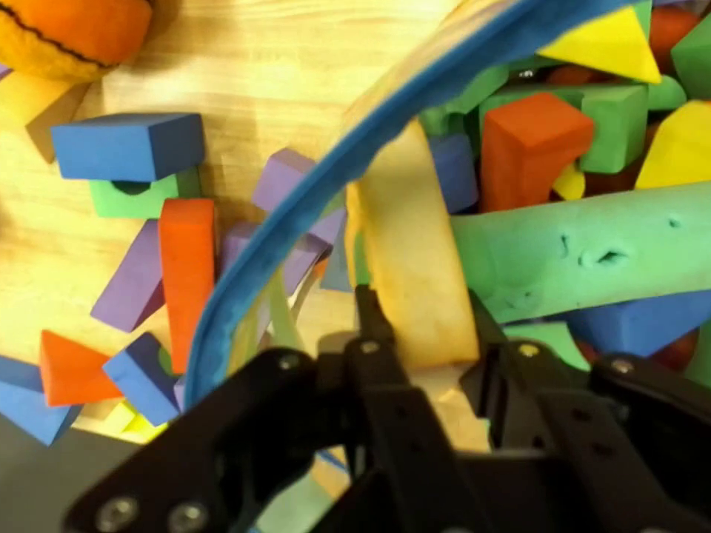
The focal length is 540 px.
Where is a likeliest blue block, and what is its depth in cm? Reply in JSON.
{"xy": [128, 149], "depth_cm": 34.9}
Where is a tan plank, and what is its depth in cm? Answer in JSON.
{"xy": [417, 244], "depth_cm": 15.7}
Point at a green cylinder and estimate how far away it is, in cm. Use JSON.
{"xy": [632, 244], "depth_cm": 17.2}
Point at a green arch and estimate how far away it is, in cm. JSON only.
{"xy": [143, 194], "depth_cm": 40.2}
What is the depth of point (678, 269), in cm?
17.4
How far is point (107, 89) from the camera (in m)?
0.420
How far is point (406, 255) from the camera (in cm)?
15.6
